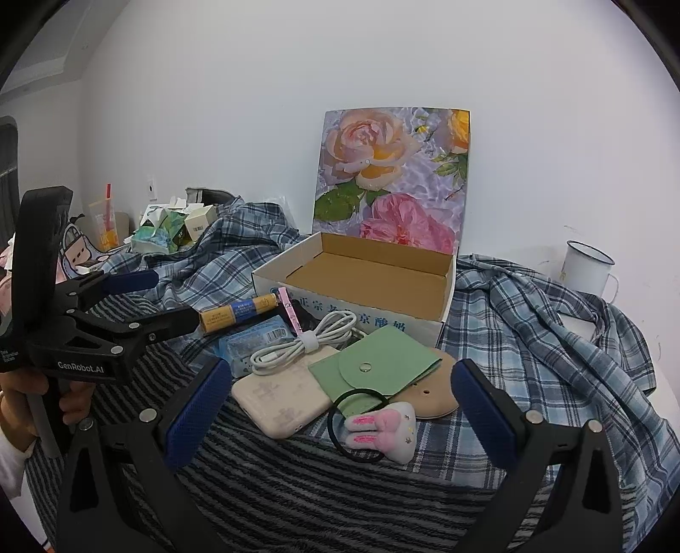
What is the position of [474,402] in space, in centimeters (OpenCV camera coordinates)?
(5.1, 4.5, 8.2)

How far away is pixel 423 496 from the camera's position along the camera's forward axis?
11.8cm

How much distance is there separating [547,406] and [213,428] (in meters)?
0.290

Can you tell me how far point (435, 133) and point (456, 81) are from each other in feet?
0.443

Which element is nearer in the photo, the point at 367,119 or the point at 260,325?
the point at 260,325

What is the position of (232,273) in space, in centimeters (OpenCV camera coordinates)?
(-17.7, -1.8, 40.6)

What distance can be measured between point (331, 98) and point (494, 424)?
609 mm

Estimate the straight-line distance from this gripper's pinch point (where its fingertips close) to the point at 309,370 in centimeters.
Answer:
10.4

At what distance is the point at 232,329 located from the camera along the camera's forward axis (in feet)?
0.862

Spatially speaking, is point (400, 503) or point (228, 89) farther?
point (228, 89)

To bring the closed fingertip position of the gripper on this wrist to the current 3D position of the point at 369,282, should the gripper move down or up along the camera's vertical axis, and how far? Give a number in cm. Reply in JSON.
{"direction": "up", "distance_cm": 3.9}

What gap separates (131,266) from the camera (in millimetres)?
394

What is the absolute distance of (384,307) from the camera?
33.2 cm

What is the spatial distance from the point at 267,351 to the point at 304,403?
6.4 centimetres

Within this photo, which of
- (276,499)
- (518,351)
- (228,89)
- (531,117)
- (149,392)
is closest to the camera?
(276,499)

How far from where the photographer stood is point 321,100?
1.569ft

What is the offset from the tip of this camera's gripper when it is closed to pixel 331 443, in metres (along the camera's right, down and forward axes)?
(-0.007, 0.077, 0.032)

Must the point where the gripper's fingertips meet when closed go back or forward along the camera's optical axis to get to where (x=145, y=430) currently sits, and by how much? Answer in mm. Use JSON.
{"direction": "back", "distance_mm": 78}

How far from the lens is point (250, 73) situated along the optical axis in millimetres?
504

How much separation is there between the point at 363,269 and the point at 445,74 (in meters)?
0.424

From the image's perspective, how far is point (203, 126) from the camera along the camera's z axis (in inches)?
24.96

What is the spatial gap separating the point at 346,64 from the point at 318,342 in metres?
0.561

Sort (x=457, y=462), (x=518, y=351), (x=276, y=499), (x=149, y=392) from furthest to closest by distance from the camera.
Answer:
(x=518, y=351) → (x=149, y=392) → (x=457, y=462) → (x=276, y=499)

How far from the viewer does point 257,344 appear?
23.4 cm

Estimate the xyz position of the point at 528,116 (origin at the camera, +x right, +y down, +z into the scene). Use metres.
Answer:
(0.358, -0.318, 0.320)

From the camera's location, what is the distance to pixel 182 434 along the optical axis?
0.198ft

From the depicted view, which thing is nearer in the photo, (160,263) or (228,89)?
(160,263)
